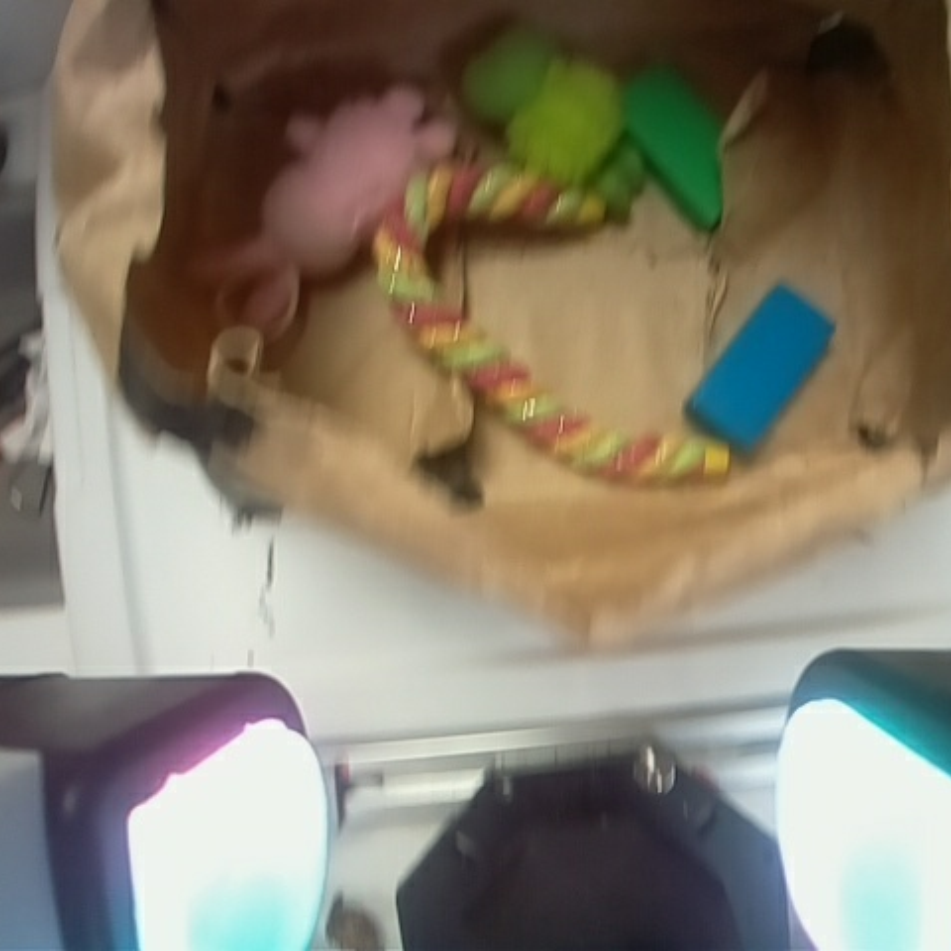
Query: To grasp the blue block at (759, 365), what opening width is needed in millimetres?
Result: ~32 mm.
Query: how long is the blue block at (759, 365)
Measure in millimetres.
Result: ~65 mm.
